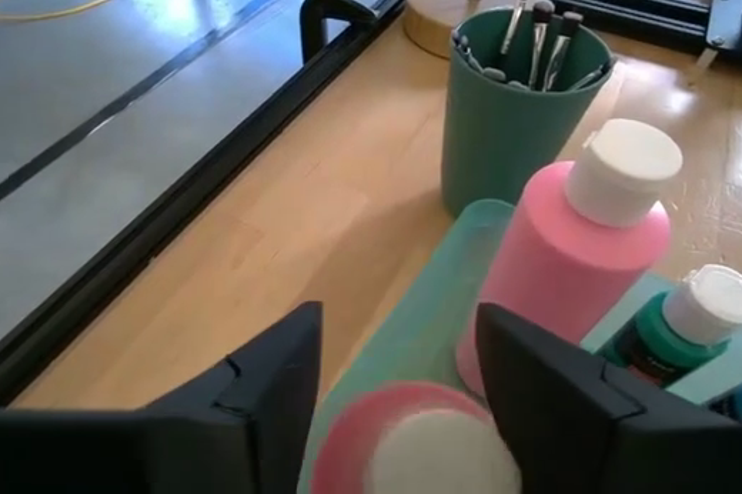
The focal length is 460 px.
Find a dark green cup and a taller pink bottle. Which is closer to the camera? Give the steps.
Dark green cup: at (521, 102), depth ≈ 22.7 cm
Taller pink bottle: at (565, 259), depth ≈ 15.0 cm
Compare the depths: 15.0 < 22.7
Closer: taller pink bottle
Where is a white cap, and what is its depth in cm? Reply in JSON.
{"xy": [415, 444], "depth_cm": 8.0}
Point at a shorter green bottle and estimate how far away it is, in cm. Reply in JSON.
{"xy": [687, 323], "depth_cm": 18.7}
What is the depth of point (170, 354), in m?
0.269
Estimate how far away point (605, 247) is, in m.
0.147
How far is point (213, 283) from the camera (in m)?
0.299
